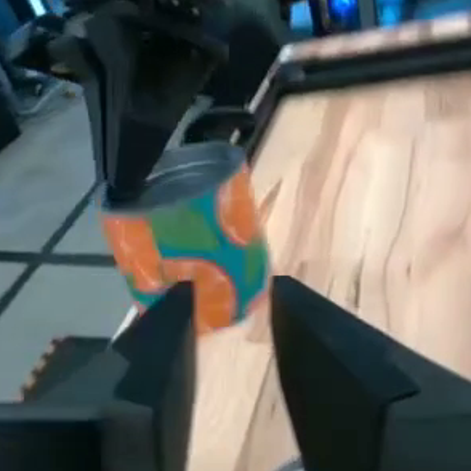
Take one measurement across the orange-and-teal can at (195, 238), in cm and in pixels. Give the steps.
Actual size ~ 5.6 cm
Endpoints: (114, 257), (259, 224)
Size in the image = sqrt((259 - 114)**2 + (257 - 224)**2) = 149 px
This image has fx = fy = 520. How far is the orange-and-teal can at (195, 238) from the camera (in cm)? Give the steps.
Distance from the camera = focal length * actual size / size in the image = 520 * 5.6 / 149 = 19.5 cm
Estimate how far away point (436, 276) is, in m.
0.384
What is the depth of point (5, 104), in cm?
356.9
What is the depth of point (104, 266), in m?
2.051
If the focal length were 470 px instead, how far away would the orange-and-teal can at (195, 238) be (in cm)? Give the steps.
Distance from the camera = focal length * actual size / size in the image = 470 * 5.6 / 149 = 17.7 cm
